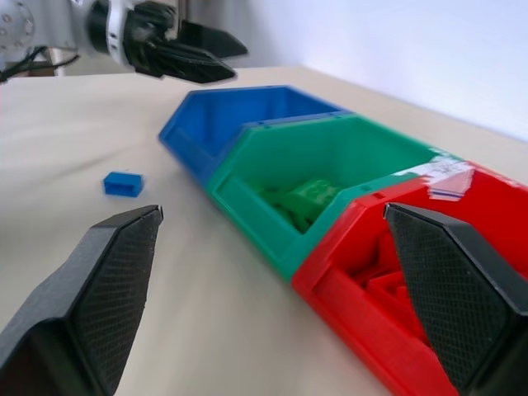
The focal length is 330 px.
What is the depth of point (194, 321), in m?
0.200
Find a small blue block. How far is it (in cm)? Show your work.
Pixel: (125, 185)
Opposite edges: (103, 182), (142, 186)
Span in pixels = sqrt((142 - 103)^2 + (186 - 182)^2) = 39 px
Real span: about 3.5 cm
Depth = focal length * real span / span in pixels = 330 * 3.5 / 39 = 29.6 cm
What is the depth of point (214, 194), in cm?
26.6
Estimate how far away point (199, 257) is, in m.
0.248
